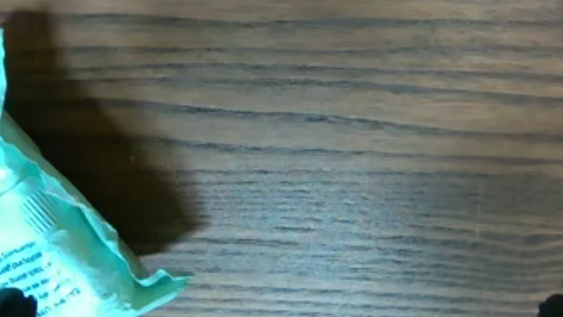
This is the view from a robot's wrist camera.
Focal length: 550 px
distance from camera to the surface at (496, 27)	123 millimeters
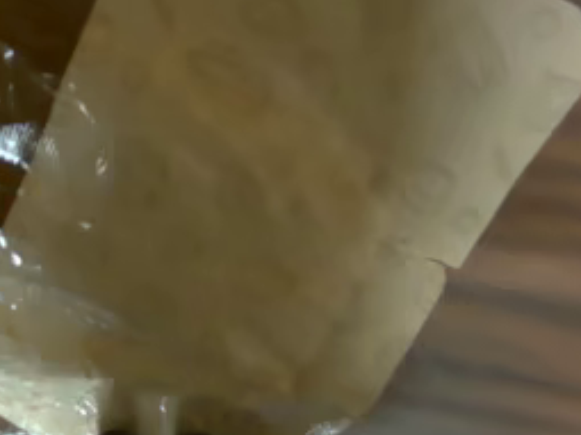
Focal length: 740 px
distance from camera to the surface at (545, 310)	85 millimeters
